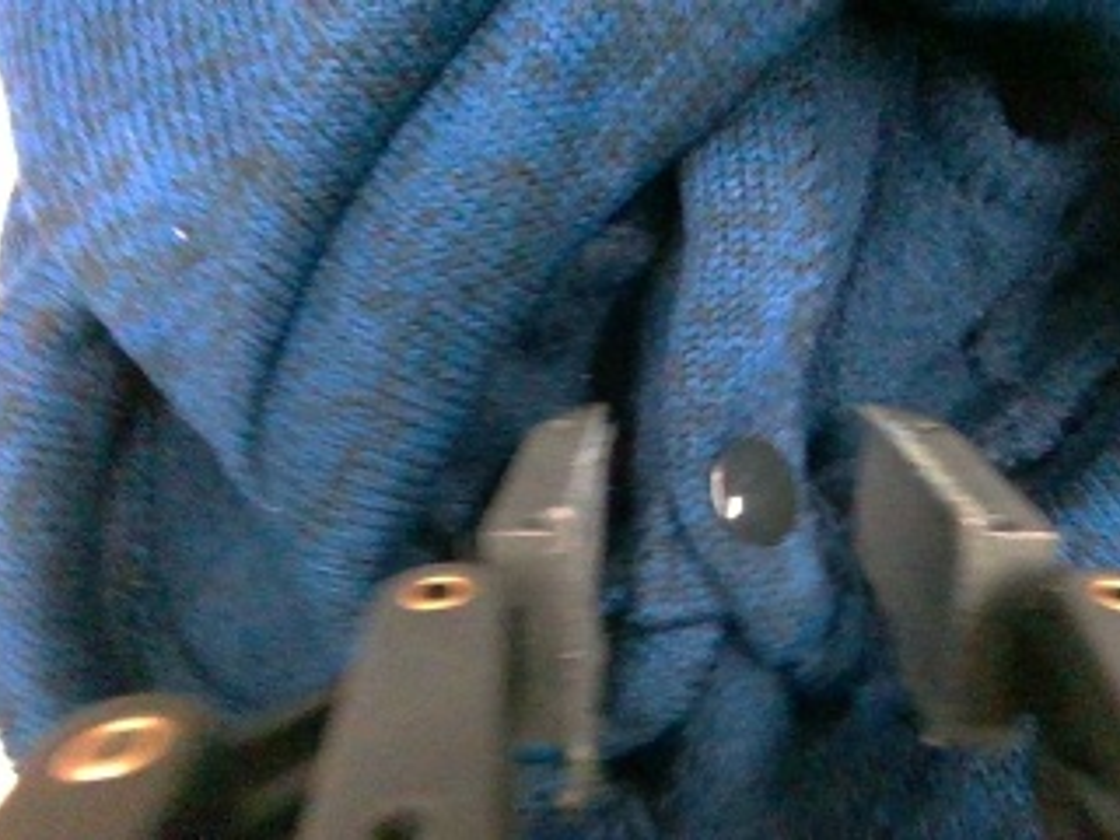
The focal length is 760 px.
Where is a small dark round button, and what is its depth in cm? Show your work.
Position in the image: (754, 491)
Opposite edges: (712, 491), (796, 491)
Size in the image = 796 - 712 = 84 px
Actual size ~ 1.0 cm
Depth = focal length * actual size / size in the image = 760 * 1.0 / 84 = 9.0 cm
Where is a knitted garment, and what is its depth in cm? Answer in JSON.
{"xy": [407, 222], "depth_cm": 9.1}
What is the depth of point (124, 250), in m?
0.086
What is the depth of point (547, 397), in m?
0.098
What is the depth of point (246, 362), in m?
0.088
